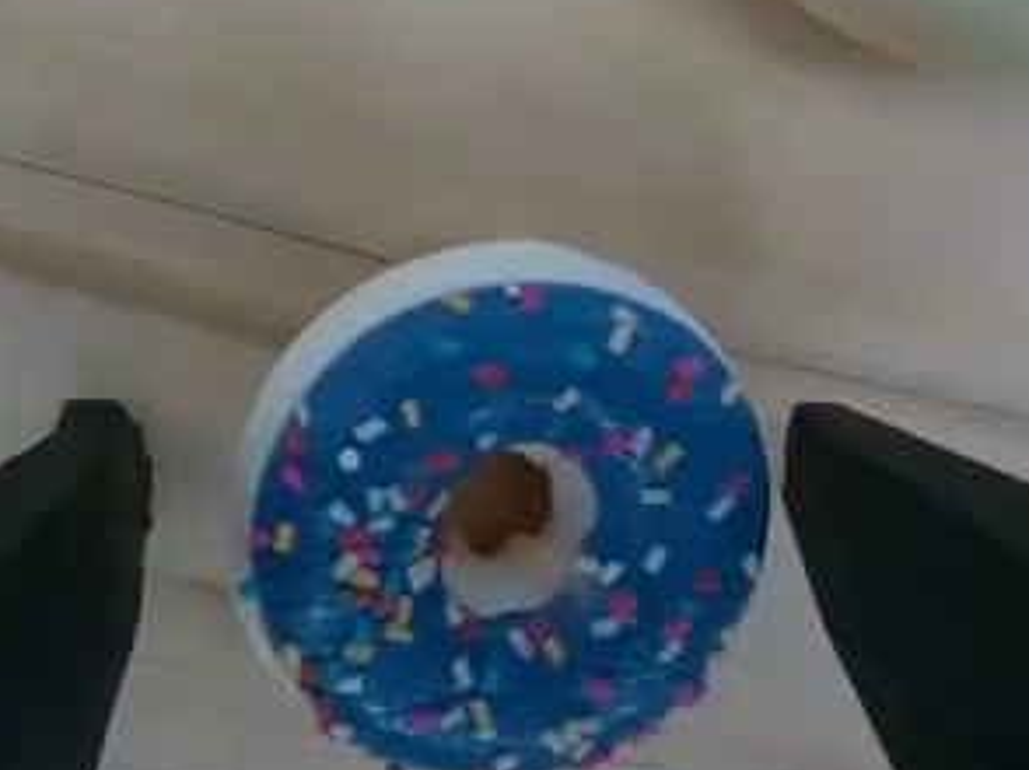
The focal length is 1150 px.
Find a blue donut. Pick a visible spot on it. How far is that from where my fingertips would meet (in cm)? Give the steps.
Where the fingertips would meet: at (472, 453), depth ~ 10.9 cm
Blue donut: at (509, 698), depth ~ 8.8 cm
Ahead = object depth - fingertip depth = 8.8 - 10.9 = -2.1 cm
Right of the fingertips ~ 0.1 cm
Down from the fingertips ~ 1.5 cm
Total distance = sqrt(ahead**2 + right**2 + down**2) = sqrt((-2.1)**2 + 0.1**2 + 1.5**2) = 2.6 cm
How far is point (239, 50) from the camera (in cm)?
9.2
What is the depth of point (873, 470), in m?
0.092
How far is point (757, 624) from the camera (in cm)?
11.0
